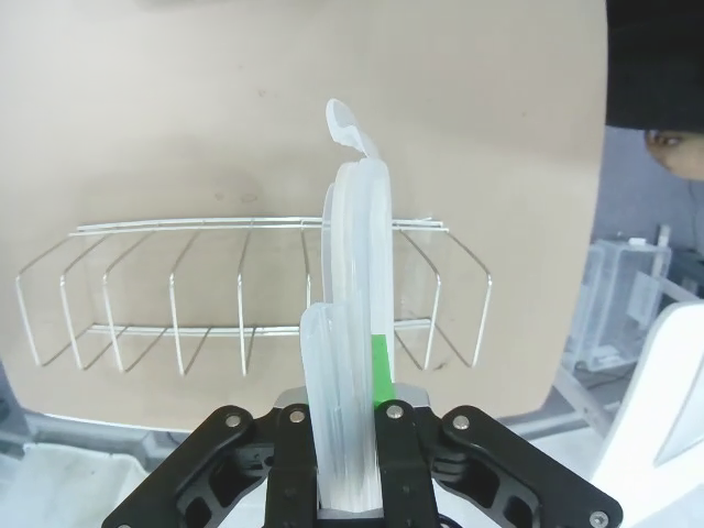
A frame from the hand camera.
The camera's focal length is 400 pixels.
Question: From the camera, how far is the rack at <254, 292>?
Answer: 31.2 cm.

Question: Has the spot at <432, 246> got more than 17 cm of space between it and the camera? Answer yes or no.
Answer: Yes.

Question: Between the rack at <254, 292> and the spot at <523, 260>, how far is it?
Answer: 23.4 cm.

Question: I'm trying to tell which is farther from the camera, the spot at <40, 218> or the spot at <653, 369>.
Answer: The spot at <653, 369>.

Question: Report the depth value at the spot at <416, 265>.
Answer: 32.5 cm.

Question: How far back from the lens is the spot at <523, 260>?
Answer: 33.8 cm.

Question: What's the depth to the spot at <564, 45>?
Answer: 27.5 cm.

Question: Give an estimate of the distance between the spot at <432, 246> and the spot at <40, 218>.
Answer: 33.6 cm.

